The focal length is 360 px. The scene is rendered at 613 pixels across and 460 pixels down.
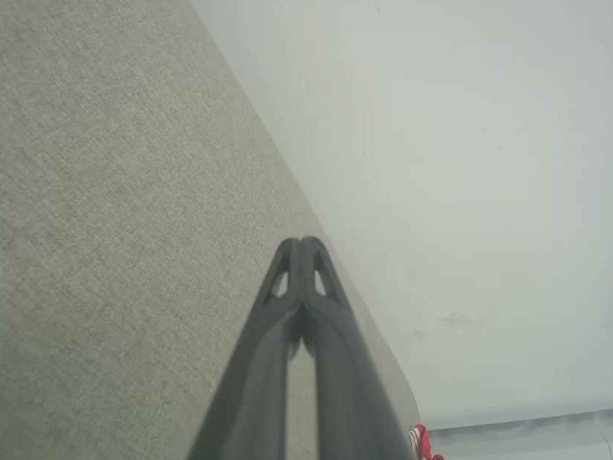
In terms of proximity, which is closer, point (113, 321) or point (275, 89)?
point (113, 321)

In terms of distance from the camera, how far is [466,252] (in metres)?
0.753

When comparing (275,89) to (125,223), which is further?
(275,89)

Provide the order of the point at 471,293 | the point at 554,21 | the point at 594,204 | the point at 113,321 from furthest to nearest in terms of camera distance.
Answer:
the point at 471,293, the point at 594,204, the point at 554,21, the point at 113,321

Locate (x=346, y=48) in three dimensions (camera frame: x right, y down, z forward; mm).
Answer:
(62, -283, 550)

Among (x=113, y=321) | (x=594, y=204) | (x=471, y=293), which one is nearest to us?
(x=113, y=321)

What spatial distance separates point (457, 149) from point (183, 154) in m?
0.523

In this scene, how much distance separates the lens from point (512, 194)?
66.4cm

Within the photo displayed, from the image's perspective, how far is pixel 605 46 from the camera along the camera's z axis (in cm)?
50.3

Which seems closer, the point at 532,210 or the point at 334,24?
the point at 334,24

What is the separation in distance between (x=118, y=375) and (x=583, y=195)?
786 mm

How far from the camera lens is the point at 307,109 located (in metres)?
0.613

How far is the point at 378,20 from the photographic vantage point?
0.522 metres

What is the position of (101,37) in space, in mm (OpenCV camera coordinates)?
(-125, -118, 215)

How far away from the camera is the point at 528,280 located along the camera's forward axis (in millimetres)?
780

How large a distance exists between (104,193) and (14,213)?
44mm

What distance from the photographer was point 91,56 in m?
0.203

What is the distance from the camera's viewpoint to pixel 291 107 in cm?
61.3

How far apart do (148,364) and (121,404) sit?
2.2 centimetres

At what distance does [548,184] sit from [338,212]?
396 millimetres

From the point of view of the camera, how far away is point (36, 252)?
15.0cm

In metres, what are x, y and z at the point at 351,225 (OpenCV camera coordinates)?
(0.094, -0.010, 0.747)

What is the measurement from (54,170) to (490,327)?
3.130ft
